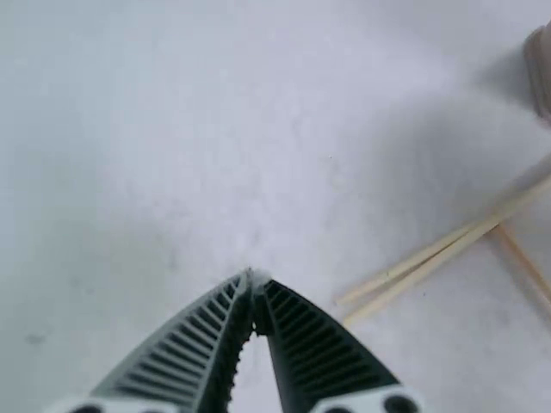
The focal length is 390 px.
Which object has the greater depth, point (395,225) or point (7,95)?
point (7,95)

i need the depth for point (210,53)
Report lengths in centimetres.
25 cm

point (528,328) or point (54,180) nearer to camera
point (528,328)

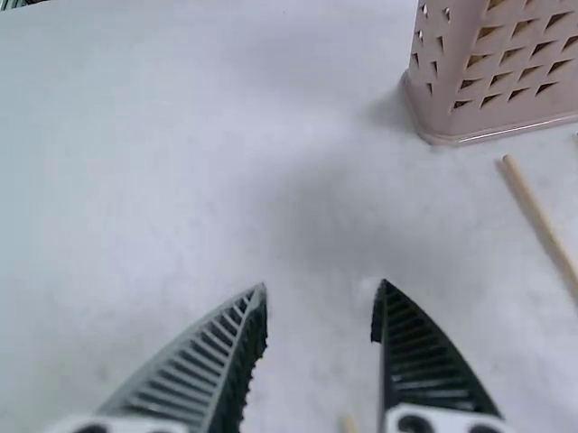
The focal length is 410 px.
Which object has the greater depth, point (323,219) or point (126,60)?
point (126,60)

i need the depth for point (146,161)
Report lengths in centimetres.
28 cm

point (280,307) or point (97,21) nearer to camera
point (280,307)

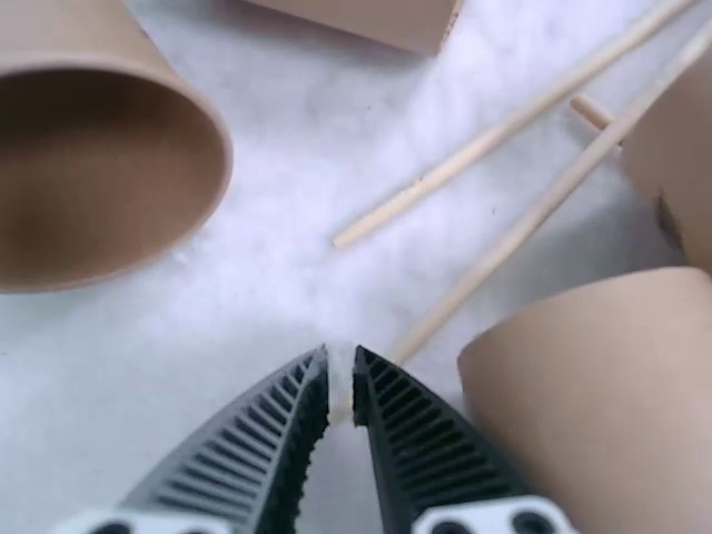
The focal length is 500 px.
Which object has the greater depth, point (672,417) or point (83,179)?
point (83,179)

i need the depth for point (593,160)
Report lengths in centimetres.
15 cm

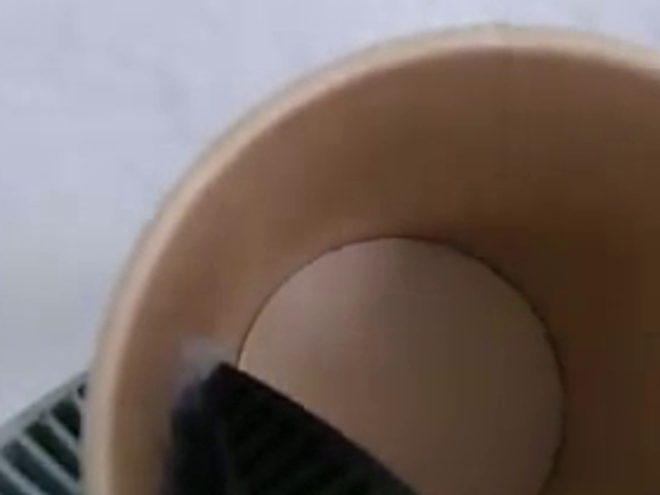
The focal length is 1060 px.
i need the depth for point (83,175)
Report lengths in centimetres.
17 cm

